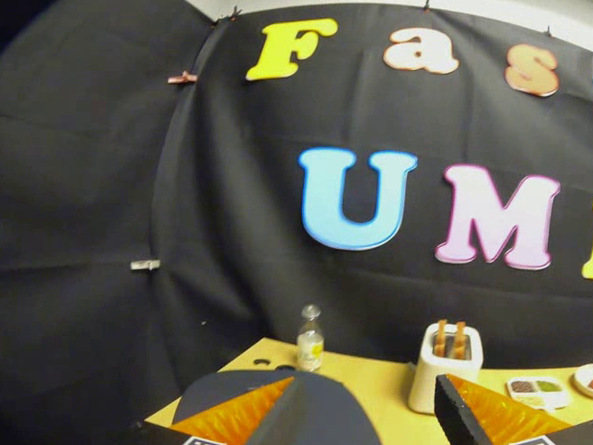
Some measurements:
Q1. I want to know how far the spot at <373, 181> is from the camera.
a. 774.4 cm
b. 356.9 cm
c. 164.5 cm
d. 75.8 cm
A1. d

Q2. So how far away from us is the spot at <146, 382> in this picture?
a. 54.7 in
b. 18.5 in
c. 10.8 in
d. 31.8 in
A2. d

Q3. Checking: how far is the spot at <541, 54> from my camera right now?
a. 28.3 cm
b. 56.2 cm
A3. b

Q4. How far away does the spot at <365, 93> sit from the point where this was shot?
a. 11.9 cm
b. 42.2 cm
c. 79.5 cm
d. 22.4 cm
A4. c

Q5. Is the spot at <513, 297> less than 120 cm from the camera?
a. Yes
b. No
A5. a

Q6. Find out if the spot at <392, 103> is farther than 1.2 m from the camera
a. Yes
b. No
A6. b

